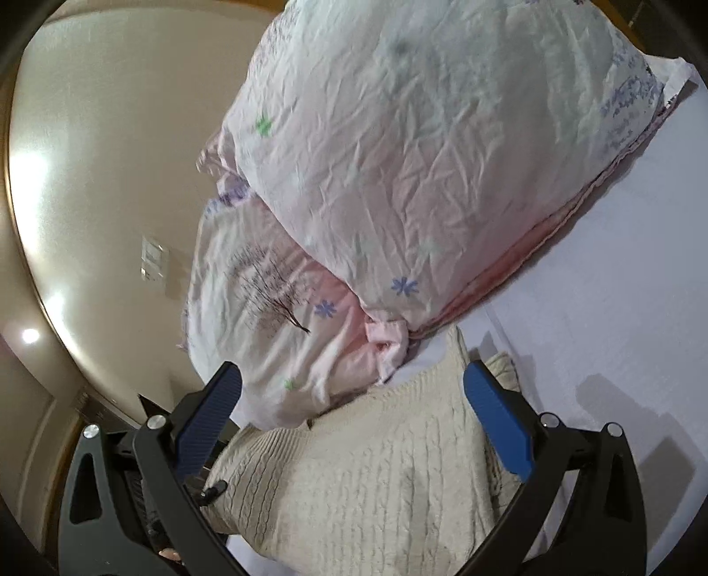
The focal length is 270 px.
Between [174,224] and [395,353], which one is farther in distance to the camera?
[174,224]

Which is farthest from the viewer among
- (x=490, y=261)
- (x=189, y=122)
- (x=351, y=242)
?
(x=189, y=122)

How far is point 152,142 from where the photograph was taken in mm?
358

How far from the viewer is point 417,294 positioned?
0.248 m

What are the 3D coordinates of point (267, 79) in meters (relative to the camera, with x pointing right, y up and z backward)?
(-0.083, 0.206, -0.195)

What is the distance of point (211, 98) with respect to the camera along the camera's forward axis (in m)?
0.311

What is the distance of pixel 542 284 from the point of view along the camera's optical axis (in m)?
0.179

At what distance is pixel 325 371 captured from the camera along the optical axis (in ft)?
1.120

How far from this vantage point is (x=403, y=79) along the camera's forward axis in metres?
0.140

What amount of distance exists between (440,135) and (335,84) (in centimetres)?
8.8

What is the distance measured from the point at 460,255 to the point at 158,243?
2.029 feet

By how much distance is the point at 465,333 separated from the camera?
239 mm

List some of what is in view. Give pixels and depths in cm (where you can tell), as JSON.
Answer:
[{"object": "beige knitted garment", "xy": [367, 483]}, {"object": "pale lilac sheet", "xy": [610, 288]}, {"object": "beige wall", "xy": [110, 177]}, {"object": "light switch", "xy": [153, 261], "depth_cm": 53.5}]

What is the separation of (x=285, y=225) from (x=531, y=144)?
0.851 feet

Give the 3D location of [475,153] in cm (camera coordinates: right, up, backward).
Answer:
(8.3, 9.4, -15.4)

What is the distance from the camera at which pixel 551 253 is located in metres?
0.181

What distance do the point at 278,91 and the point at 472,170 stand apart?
0.593 feet

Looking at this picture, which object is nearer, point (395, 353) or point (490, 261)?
point (490, 261)
